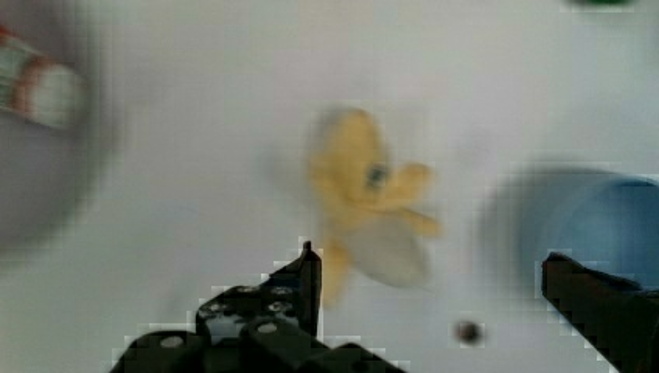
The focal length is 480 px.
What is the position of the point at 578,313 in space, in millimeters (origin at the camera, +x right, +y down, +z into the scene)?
(75, 41, 148)

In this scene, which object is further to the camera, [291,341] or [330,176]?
[330,176]

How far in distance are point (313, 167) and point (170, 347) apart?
244 millimetres

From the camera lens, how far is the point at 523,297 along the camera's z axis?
313 millimetres

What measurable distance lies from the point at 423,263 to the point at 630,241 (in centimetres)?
14.0

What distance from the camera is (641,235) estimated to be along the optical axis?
0.32 meters

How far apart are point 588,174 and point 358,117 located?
15.6 cm

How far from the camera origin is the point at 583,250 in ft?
1.08

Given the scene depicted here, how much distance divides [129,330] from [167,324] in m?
0.03

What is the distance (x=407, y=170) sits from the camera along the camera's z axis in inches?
12.89

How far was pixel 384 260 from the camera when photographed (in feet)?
1.06

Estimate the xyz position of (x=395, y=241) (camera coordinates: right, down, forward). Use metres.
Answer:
(0.040, 0.041, 0.324)

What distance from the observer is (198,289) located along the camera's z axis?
1.080 feet

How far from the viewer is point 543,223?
31.3 centimetres

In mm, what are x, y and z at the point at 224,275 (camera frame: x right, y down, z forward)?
(-77, 65, 330)

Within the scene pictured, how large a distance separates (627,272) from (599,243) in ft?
0.08

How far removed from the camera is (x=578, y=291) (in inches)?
5.92

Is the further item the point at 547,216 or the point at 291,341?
the point at 547,216

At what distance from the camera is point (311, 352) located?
0.09 meters

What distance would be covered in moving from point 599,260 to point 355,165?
178 millimetres

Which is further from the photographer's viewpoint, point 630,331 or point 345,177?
point 345,177
